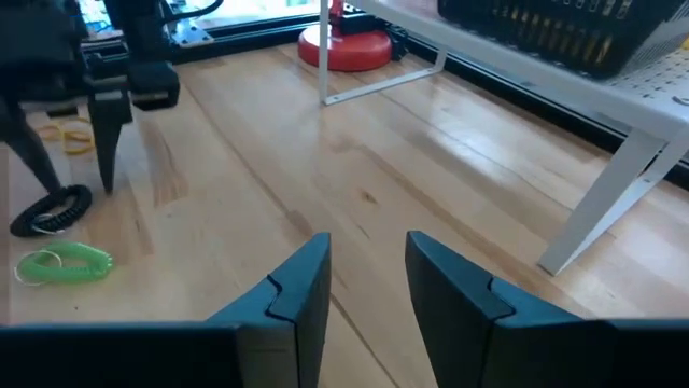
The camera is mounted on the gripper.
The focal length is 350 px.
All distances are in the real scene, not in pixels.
How far would I have to move to get from the spot at pixel [497, 140] to the spot at pixel [503, 225] in a straight line?

134 millimetres

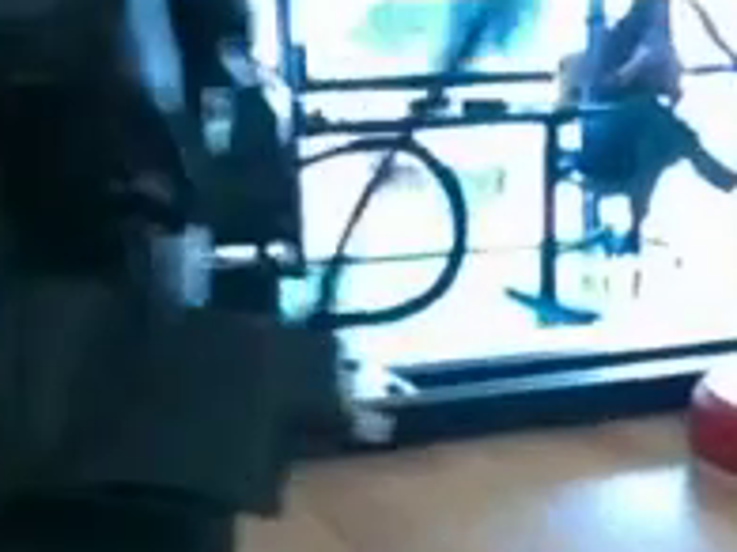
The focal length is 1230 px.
How far would I have to move to get from the spot at pixel [183, 391] to the spot at pixel [447, 459] in a straight line?

346 millimetres

